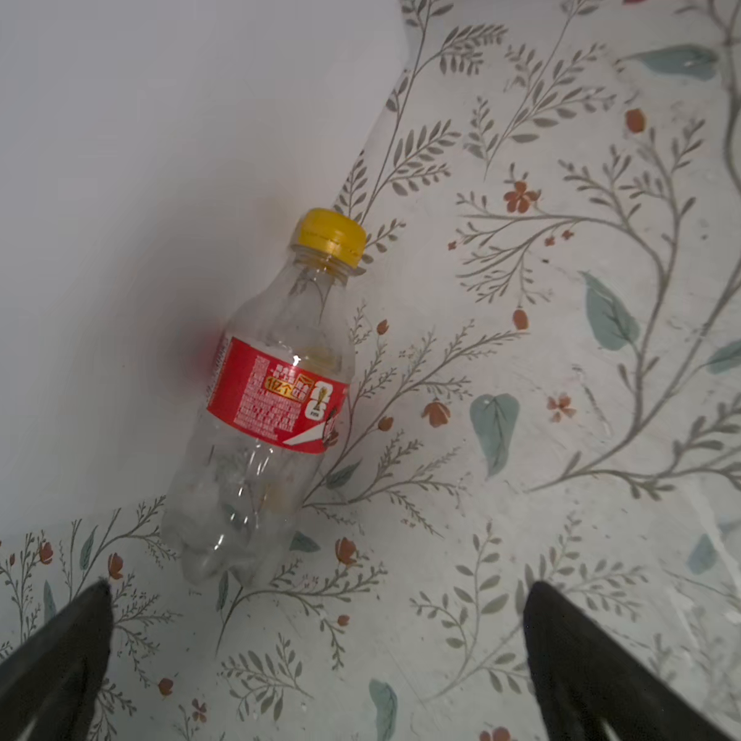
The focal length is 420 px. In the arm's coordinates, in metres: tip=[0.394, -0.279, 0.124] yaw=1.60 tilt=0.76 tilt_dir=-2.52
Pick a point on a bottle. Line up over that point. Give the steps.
Bottle: pixel (238, 489)
Where the gripper would land: (422, 523)
Offset right in the image ≈ -0.063 m
Offset up in the image ≈ 0.017 m
Image right, in the arm's axes = (cos(yaw), sin(yaw)) = (cos(1.60), sin(1.60)) = (-0.029, 1.000)
Image up, in the arm's axes = (-sin(yaw), cos(yaw)) = (-1.000, -0.029)
Move = offset right · image right + offset up · image up = -0.063 · (-0.029, 1.000) + 0.017 · (-1.000, -0.029) = (-0.015, -0.063) m
New position = tip + move = (0.394, -0.279) + (-0.015, -0.063) = (0.379, -0.342) m
Distance to move = √((-0.015)² + (-0.063)²) = 0.065 m
Already lined up (within 0.02 m)? 0.065 ≥ 0.02, so no
